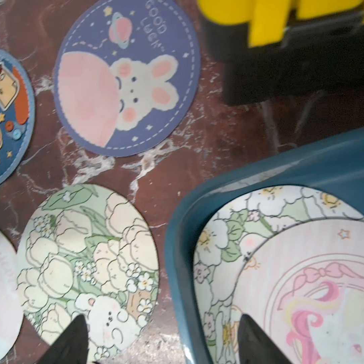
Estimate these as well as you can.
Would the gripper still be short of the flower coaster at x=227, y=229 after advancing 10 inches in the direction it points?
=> No
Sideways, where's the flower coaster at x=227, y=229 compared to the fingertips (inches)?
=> Right by 2.5 inches
